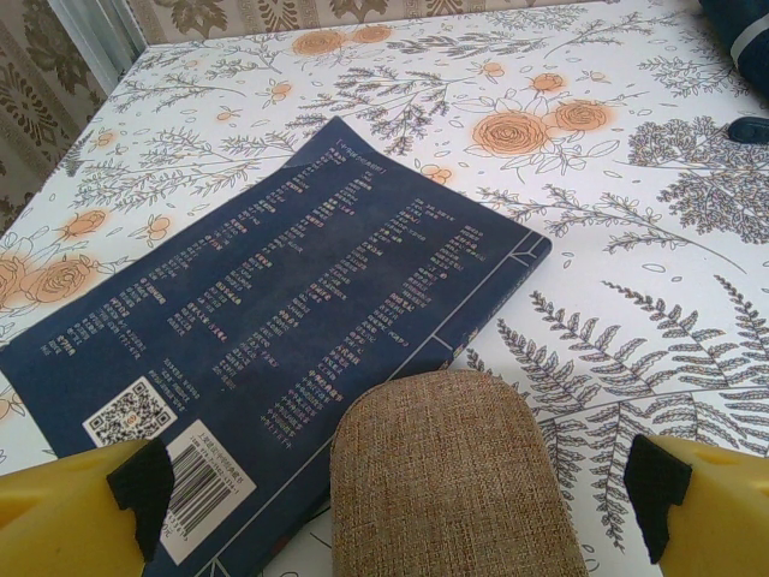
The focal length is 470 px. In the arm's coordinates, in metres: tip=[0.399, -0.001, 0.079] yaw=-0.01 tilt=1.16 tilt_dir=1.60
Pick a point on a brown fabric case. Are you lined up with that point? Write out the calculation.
Brown fabric case: pixel (445, 482)
Going straight down, the gripper lands at: (408, 501)
Gap right in the image ≈ 0.009 m
Gap up in the image ≈ 0.004 m
Image right, in the arm's axes = (cos(yaw), sin(yaw)) = (cos(-0.01), sin(-0.01)) = (1.000, -0.010)
Image up, in the arm's axes = (-sin(yaw), cos(yaw)) = (0.010, 1.000)
Move = gap right × image right + gap up × image up = 0.009 × (1.000, -0.010) + 0.004 × (0.010, 1.000) = (0.009, 0.004) m
Goal = tip + move = (0.399, -0.001) + (0.009, 0.004) = (0.408, 0.003) m
Length of the move = √(0.009² + 0.004²) = 0.010 m
Lined up (within 0.02 m)? 0.010 < 0.02, so yes
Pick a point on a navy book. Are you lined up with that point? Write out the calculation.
Navy book: pixel (290, 302)
Going straight down, the gripper lands at: (408, 501)
Gap right in the image ≈ -0.047 m
Gap up in the image ≈ 0.083 m
Image right, in the arm's axes = (cos(yaw), sin(yaw)) = (cos(-0.01), sin(-0.01)) = (1.000, -0.010)
Image up, in the arm's axes = (-sin(yaw), cos(yaw)) = (0.010, 1.000)
Move = gap right × image right + gap up × image up = -0.047 × (1.000, -0.010) + 0.083 × (0.010, 1.000) = (-0.046, 0.083) m
Goal = tip + move = (0.399, -0.001) + (-0.046, 0.083) = (0.353, 0.082) m
Length of the move = √((-0.046)² + 0.083²) = 0.095 m
Lined up (within 0.02 m)? 0.095 ≥ 0.02, so no
